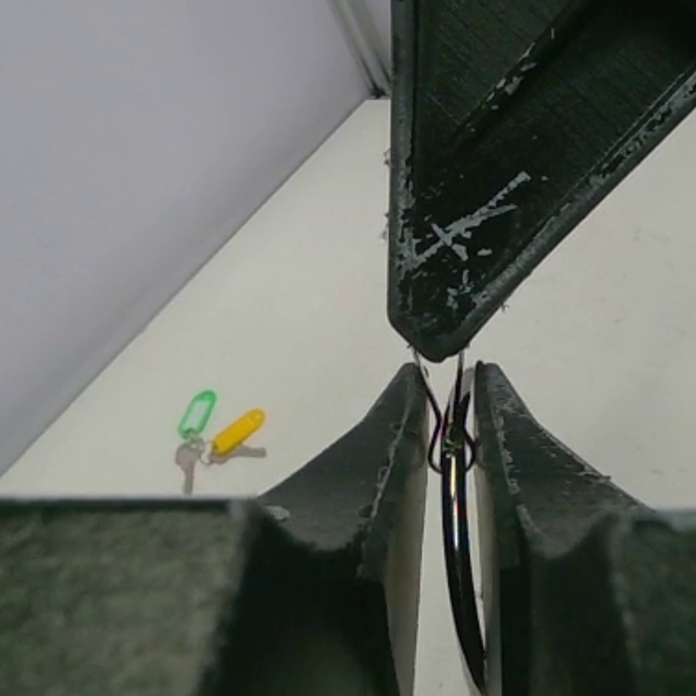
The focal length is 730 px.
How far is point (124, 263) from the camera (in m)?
0.73
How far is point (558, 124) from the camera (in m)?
0.12
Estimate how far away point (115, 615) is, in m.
0.03
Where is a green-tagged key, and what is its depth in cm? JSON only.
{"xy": [202, 404], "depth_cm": 61.8}
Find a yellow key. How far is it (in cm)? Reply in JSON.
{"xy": [243, 430], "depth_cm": 57.6}
